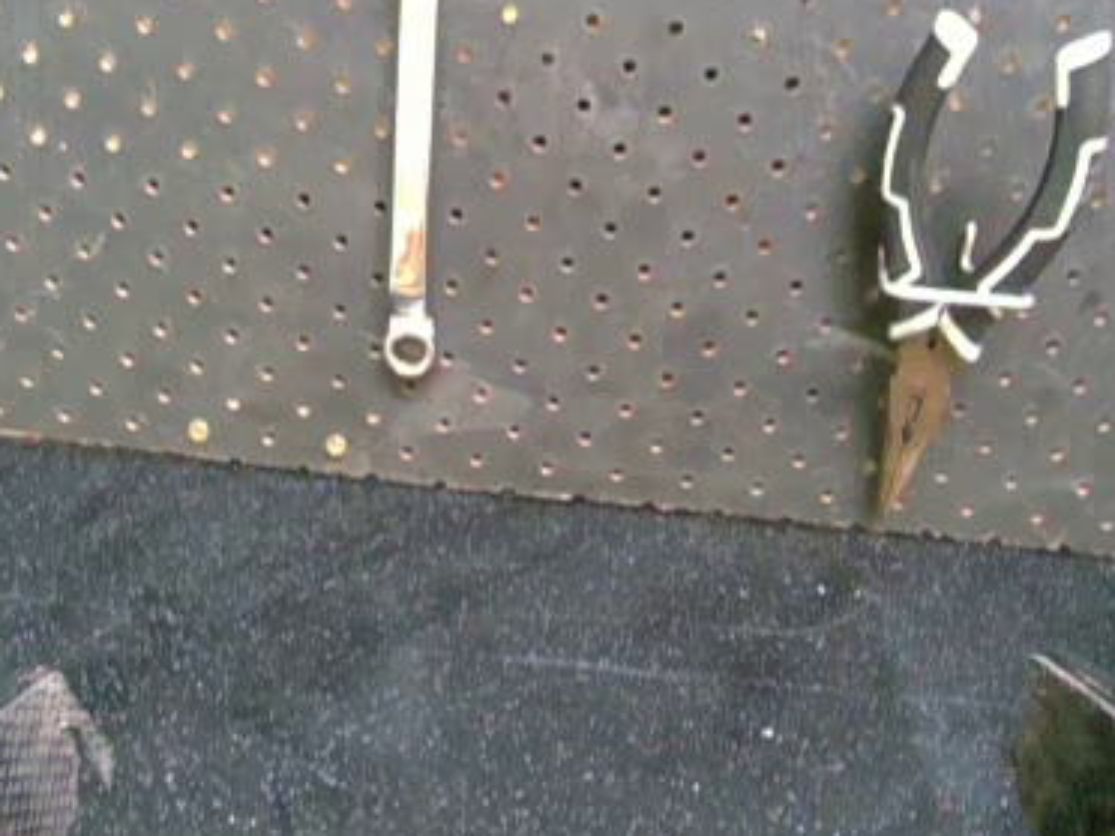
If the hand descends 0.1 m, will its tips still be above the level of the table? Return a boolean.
True
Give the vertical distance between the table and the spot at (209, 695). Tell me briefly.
Its height is 0.000 m.
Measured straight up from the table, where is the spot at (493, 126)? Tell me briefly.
It's 0.132 m up.
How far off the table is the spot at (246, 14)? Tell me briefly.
It's 0.160 m up.
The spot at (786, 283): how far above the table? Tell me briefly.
It's 0.090 m up.
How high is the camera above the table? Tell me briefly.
It's 0.229 m up.
